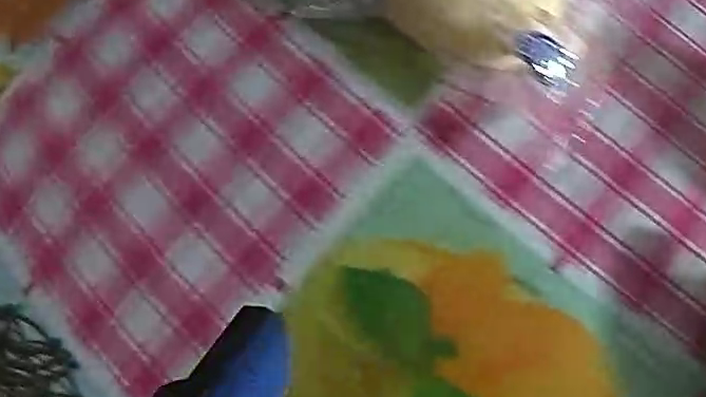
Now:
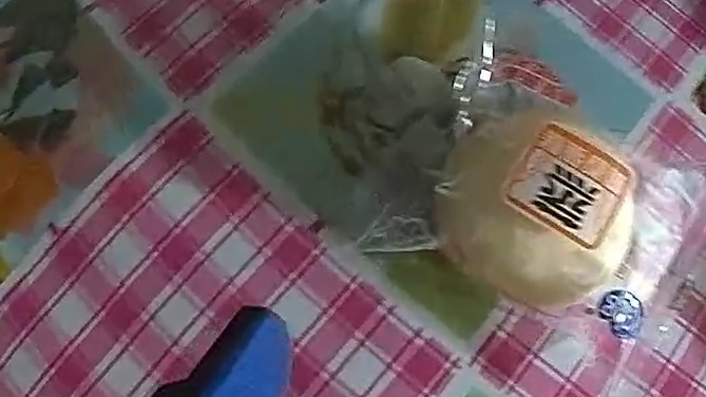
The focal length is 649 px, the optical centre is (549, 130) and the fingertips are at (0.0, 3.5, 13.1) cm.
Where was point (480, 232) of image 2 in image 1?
out of view
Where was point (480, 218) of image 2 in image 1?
out of view
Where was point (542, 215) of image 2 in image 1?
out of view
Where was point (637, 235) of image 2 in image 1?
[572, 0]
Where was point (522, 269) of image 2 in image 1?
[450, 16]
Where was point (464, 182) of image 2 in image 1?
out of view
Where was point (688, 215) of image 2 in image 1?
[636, 8]
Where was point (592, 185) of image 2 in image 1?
out of view
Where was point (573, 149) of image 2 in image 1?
out of view
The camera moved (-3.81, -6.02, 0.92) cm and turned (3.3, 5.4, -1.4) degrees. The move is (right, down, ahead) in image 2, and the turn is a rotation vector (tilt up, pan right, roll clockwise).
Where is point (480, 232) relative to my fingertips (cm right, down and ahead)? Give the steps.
In image 1: out of view, so can't triangulate
Estimated depth ≈ 17.0 cm
Right of the camera = (x - centre x) × depth / focal length = (480 - 549) × 17.0 / 649 = -1.8 cm
Down from the camera = (y - centre y) × depth / focal length = (232 - 130) × 17.0 / 649 = 2.7 cm
From the fingertips = (right, down, depth) - fingertips = (-1.8, 2.7, 17.0) - (0.0, 3.5, 13.1) = (-1.8, -0.8, 3.9) cm
Between the fingers? no
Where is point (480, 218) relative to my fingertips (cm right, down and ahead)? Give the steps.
In image 1: out of view, so can't triangulate
Estimated depth ≈ 17.0 cm
Right of the camera = (x - centre x) × depth / focal length = (480 - 549) × 17.0 / 649 = -1.8 cm
Down from the camera = (y - centre y) × depth / focal length = (218 - 130) × 17.0 / 649 = 2.3 cm
From the fingertips = (right, down, depth) - fingertips = (-1.8, 2.3, 17.0) - (0.0, 3.5, 13.1) = (-1.8, -1.2, 3.9) cm
Between the fingers? no
